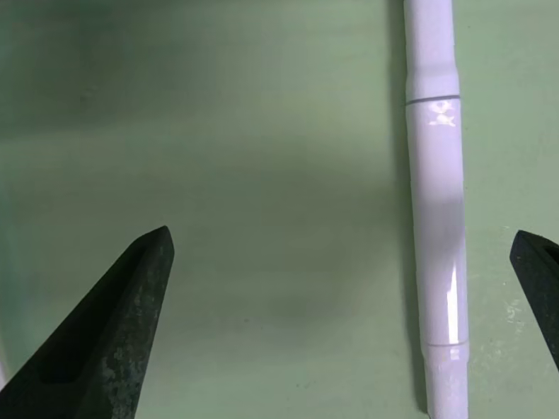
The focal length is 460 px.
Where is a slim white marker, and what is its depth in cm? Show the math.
Position in the image: (438, 232)
Opposite edges: (413, 218), (464, 214)
Apparent span = sqrt((464 - 413)^2 + (218 - 214)^2) = 51 px
Actual span ≈ 1.7 cm
Depth = focal length * actual span / apparent span = 460 * 1.7 / 51 = 15.3 cm
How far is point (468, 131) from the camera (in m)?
0.158
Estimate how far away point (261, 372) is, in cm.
17.4
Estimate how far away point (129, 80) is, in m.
0.152
